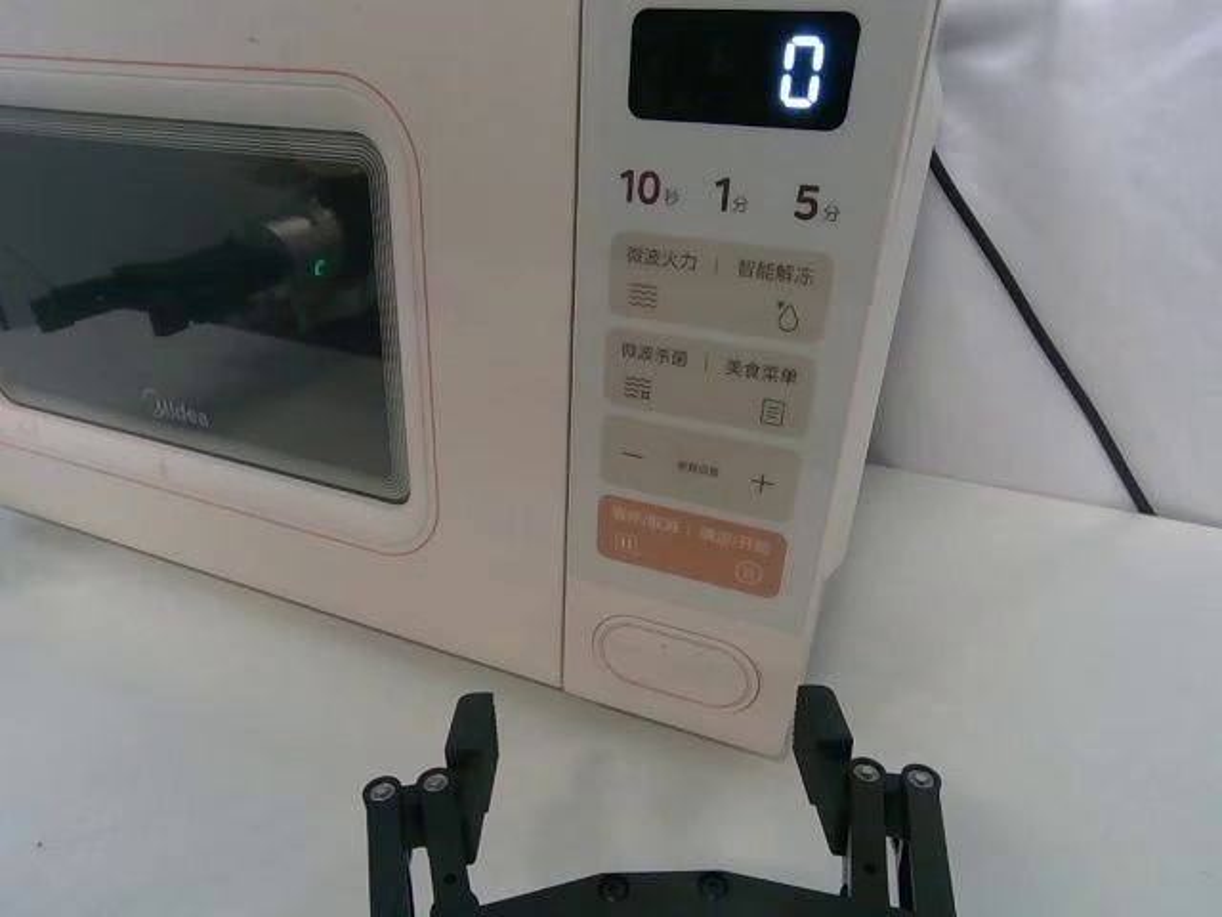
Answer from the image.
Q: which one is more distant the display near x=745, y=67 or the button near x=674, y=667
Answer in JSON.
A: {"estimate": "button"}
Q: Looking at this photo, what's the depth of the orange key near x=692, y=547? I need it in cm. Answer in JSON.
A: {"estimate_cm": 22.8}
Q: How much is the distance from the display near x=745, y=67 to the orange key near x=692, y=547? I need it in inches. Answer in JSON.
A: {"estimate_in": 5.1}
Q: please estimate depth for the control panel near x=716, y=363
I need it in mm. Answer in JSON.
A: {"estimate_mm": 203}
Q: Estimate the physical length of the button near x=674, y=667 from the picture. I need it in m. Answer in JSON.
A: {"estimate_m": 0.056}
